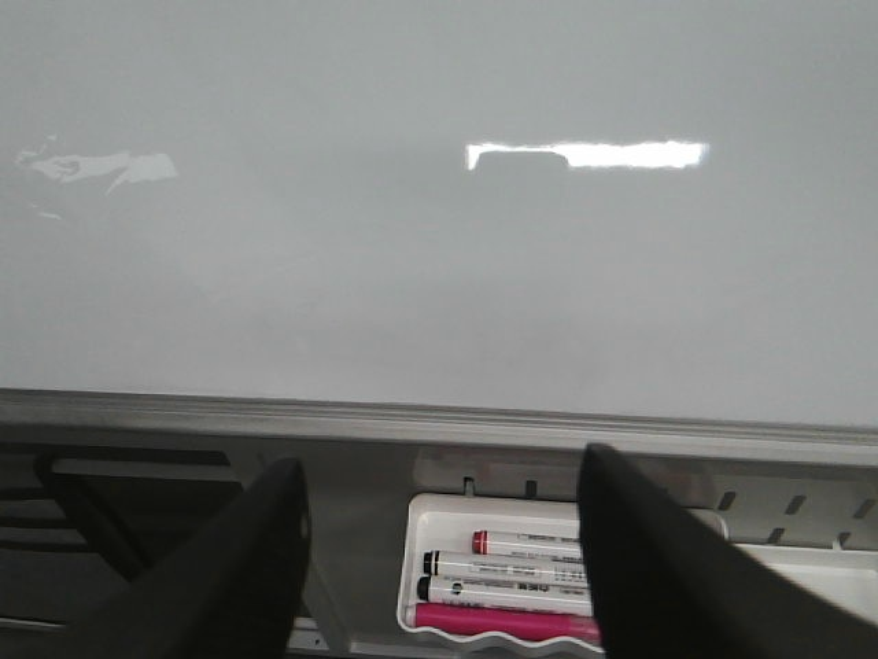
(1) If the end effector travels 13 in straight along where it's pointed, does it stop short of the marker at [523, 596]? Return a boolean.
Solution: False
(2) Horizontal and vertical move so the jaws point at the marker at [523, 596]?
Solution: Right 2.0 in, then down 9.0 in.
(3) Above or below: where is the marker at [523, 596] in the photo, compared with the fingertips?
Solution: Below.
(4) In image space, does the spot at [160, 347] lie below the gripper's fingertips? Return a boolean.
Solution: False.
